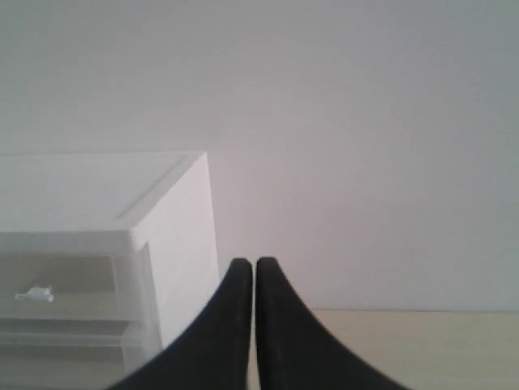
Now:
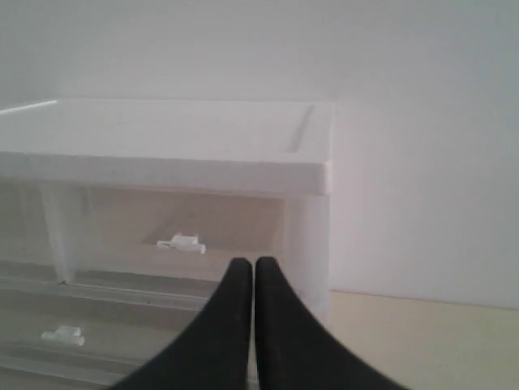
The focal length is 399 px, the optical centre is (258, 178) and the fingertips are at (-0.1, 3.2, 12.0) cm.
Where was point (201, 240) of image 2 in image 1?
[52, 291]
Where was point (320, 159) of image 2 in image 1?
[129, 226]
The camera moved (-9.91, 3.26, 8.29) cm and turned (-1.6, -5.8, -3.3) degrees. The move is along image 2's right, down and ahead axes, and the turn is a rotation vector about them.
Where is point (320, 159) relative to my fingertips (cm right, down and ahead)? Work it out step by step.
Same point in image 1: (129, 226)
Lens distortion: small
With the camera's turn undone = (129, 226) rotated by (1.6, 5.8, 3.3) degrees = (170, 207)
Disparity in x = 170 − 320 = -150 px
Pixels from centre = 170 − 258 = -88 px
Depth = (focal length × move right − pixels from centre × move ahead) / disparity = (399 × (-9.91) − (-88) × 8.29) / (-150) = (-3954.09 − (-729.52)) / (-150) = -3224.57 / (-150) = 21.5 cm
Right of the camera = (x − centre x) × depth / focal length = (320 − 258) × 21.5 / 399 = 3.3 cm
Down from the camera = (y − centre y) × depth / focal length = (159 − 178) × 21.5 / 399 = -1.0 cm
From the fingertips = (right, down, depth) − fingertips = (3.3, -1.0, 21.5) − (-0.1, 3.2, 12.0) = (3.4, -4.2, 9.5) cm
Would closing now pinch that exact spot? no
